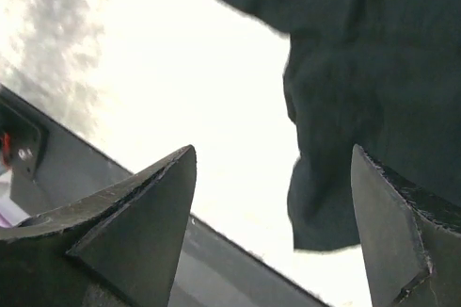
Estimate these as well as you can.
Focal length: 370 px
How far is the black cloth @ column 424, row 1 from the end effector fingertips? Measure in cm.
About 15.0 centimetres
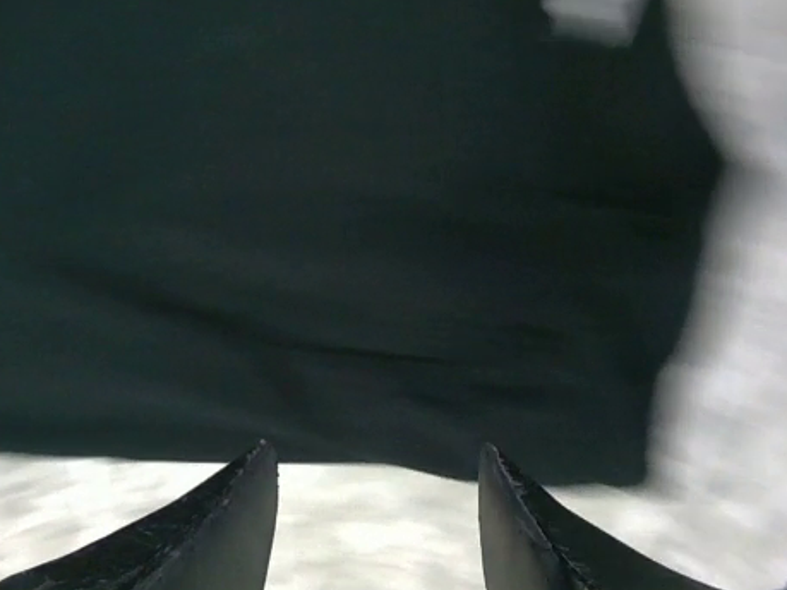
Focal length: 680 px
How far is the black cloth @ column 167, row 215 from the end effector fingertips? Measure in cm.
About 11.7 centimetres
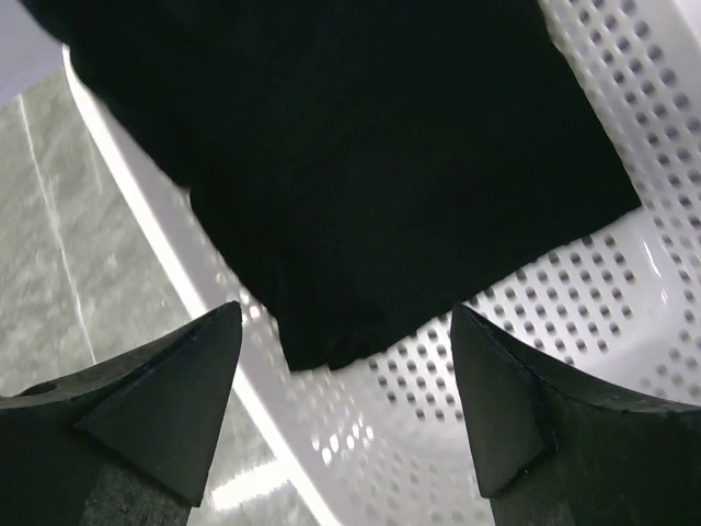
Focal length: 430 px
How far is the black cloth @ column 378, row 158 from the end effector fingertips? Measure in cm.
About 12.3 centimetres
